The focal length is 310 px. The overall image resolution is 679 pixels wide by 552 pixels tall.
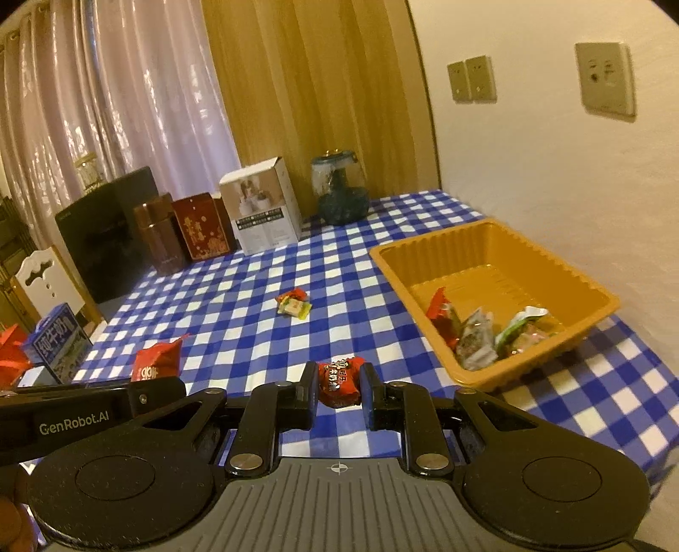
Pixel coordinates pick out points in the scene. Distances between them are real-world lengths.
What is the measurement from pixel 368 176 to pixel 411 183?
123 millimetres

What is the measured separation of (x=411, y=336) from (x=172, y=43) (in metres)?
1.783

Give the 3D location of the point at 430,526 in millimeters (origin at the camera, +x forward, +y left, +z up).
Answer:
(40, -15, -38)

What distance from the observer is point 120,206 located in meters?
0.791

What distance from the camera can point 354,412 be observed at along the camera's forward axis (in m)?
0.299

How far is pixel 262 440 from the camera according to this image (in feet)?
0.212

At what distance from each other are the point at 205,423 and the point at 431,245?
42.7cm

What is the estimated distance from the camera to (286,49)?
591mm

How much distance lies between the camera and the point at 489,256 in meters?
0.456

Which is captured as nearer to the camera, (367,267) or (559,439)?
(559,439)

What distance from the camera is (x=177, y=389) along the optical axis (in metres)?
0.149

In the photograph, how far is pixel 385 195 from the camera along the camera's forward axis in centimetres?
82.2

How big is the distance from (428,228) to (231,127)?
0.529 meters

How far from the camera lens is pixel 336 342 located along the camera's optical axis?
1.312ft

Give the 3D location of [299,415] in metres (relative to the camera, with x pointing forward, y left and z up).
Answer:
(0.088, 0.011, -0.036)

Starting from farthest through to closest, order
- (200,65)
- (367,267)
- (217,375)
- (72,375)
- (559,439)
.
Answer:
(200,65) → (72,375) → (367,267) → (217,375) → (559,439)

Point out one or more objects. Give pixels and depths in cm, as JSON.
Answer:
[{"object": "small red candy", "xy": [339, 380], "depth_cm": 13.0}]

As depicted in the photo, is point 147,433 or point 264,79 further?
point 264,79
